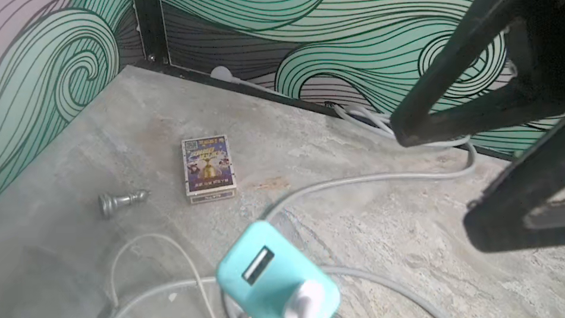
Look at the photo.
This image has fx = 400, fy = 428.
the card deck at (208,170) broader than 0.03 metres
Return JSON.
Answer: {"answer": true}
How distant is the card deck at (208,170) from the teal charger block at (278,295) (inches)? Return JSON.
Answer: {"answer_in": 15.1}
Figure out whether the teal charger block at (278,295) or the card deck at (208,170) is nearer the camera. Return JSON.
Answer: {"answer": "teal charger block"}
